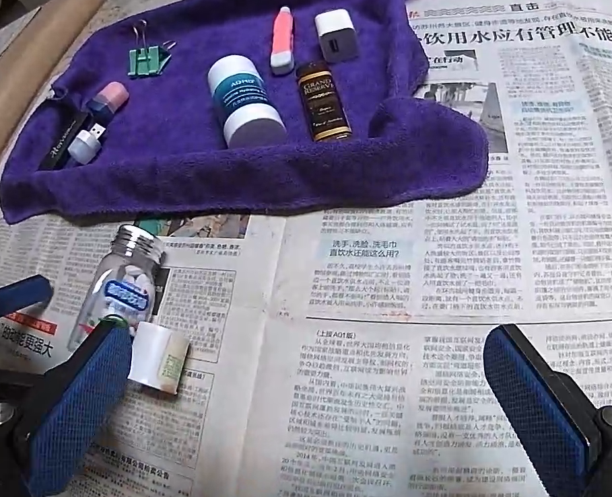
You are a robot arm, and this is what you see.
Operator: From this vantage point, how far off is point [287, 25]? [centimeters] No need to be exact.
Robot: 29cm.
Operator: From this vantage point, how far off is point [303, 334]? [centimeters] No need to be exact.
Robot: 20cm.
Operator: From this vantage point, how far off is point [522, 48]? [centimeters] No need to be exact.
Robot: 24cm.
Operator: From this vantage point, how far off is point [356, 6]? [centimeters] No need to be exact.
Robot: 29cm.
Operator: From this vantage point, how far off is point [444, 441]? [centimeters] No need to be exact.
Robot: 16cm.
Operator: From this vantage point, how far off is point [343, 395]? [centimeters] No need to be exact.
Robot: 18cm.
